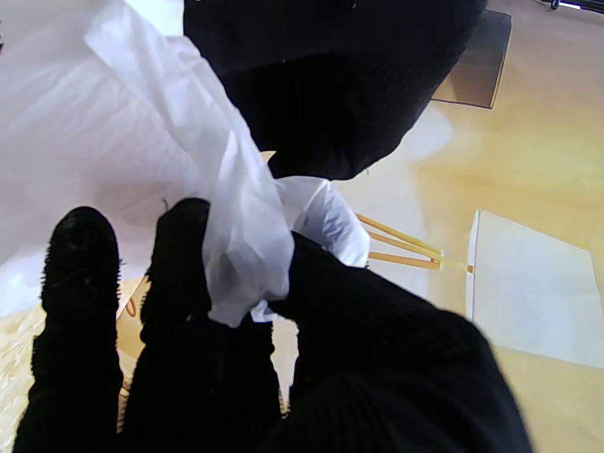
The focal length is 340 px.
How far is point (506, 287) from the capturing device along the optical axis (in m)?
0.518

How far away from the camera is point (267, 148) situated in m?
0.153

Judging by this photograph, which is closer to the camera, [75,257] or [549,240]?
[75,257]

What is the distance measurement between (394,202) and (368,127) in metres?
0.454

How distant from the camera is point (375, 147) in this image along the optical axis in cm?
14.1

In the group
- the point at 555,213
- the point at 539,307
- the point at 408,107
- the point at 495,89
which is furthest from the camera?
the point at 495,89

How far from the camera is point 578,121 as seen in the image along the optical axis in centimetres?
64.5

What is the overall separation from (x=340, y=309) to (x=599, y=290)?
0.613m

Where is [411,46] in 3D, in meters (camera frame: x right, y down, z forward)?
(0.033, -0.055, 0.111)

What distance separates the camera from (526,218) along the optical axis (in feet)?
1.879

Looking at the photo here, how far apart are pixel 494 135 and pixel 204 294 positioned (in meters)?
0.667

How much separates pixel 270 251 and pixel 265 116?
88mm

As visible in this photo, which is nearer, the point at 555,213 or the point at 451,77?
the point at 555,213

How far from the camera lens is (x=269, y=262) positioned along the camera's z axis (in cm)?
8.2

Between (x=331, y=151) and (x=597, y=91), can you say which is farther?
(x=597, y=91)

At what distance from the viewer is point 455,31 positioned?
0.363 feet

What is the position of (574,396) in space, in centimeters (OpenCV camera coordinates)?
(32.1, 20.3, 45.4)

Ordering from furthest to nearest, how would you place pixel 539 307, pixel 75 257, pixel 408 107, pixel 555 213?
pixel 555 213, pixel 539 307, pixel 408 107, pixel 75 257

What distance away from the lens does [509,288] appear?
0.518m

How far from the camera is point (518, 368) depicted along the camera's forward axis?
46.5cm

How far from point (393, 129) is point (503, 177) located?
1.785 feet

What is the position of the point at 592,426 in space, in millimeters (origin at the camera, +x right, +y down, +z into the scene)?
(328, 228, 436)

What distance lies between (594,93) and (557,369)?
0.499m
